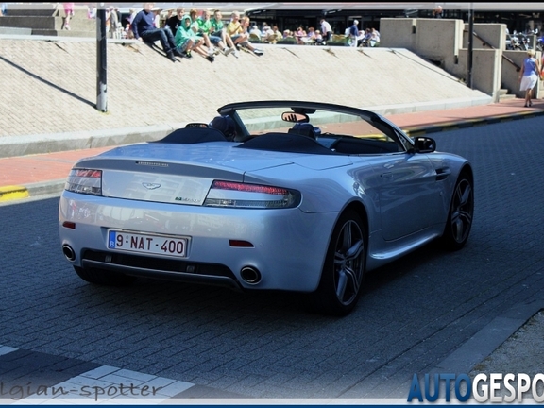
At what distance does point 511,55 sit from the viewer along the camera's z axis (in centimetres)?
3616

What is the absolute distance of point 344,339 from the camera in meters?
5.57

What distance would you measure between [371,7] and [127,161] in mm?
40256

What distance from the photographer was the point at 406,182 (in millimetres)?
7018

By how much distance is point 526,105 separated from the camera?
3199 cm

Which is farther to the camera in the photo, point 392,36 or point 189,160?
point 392,36

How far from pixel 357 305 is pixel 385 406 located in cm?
201

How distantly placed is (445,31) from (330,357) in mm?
31789

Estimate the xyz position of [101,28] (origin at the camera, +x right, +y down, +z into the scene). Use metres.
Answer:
(-3.10, -3.19, 17.09)

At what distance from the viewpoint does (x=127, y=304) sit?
6194 millimetres

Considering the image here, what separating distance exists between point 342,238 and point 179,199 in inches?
43.6

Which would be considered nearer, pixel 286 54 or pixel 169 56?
pixel 169 56

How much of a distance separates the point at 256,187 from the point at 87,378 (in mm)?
1529

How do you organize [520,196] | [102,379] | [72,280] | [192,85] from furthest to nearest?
1. [192,85]
2. [520,196]
3. [72,280]
4. [102,379]

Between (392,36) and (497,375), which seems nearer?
(497,375)

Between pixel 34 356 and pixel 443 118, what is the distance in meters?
21.8

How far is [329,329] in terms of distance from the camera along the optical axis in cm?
579

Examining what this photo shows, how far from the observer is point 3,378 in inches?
184

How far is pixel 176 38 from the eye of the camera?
23.5 meters

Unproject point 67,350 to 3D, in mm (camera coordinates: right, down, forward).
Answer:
(-1121, 805, 5149)

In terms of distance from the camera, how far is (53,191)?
11.7 m

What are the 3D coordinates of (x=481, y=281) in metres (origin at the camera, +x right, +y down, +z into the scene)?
(1.60, 0.60, 7.21)

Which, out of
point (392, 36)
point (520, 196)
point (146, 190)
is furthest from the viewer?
point (392, 36)
